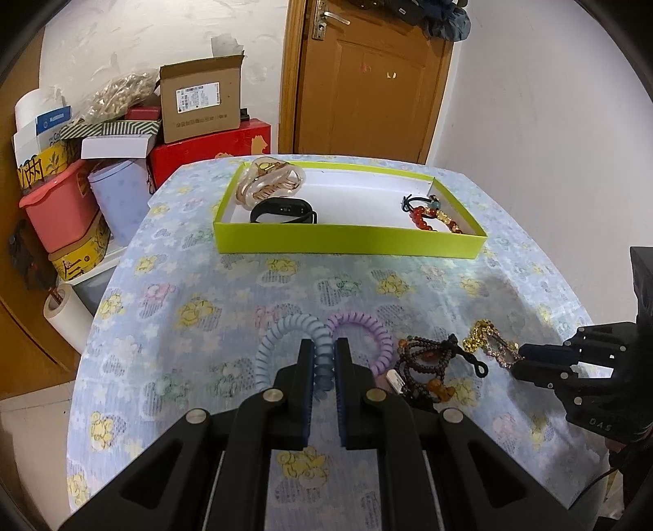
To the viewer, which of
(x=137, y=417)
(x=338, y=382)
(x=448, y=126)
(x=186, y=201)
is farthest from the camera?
(x=448, y=126)

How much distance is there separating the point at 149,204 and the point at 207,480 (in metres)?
0.47

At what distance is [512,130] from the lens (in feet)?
2.65

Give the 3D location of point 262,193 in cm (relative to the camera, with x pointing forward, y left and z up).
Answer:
(25.9, 6.7, 9.6)

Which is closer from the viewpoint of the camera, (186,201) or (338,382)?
(338,382)

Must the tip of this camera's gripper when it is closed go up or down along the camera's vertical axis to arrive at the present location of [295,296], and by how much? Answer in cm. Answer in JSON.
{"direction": "up", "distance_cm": 2.3}

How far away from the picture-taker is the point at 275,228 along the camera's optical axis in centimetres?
20.2

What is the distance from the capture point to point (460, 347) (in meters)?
0.17

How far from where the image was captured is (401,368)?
149 mm

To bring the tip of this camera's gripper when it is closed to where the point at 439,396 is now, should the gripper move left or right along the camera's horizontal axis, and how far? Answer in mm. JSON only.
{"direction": "right", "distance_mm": 72}

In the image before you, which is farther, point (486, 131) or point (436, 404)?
point (486, 131)

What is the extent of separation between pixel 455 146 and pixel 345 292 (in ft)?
4.78

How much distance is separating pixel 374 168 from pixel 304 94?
709mm

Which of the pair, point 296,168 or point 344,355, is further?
point 296,168

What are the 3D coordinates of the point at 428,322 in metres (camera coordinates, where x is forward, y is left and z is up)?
(0.184, -0.083, -0.033)

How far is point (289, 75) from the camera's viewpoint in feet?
2.27

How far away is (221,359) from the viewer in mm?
148

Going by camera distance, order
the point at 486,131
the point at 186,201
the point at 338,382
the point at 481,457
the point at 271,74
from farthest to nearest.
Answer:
the point at 486,131 > the point at 271,74 > the point at 186,201 > the point at 338,382 > the point at 481,457

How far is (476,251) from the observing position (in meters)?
0.24

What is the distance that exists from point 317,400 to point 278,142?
0.99m

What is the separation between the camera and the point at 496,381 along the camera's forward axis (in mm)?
149

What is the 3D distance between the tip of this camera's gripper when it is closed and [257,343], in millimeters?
53

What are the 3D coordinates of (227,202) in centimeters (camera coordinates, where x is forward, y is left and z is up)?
(23.6, 9.8, 8.0)

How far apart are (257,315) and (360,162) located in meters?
0.35

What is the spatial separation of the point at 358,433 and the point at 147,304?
0.612 feet

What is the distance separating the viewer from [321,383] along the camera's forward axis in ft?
0.38

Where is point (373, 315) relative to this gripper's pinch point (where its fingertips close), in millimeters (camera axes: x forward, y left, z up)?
(52, -38, 9)
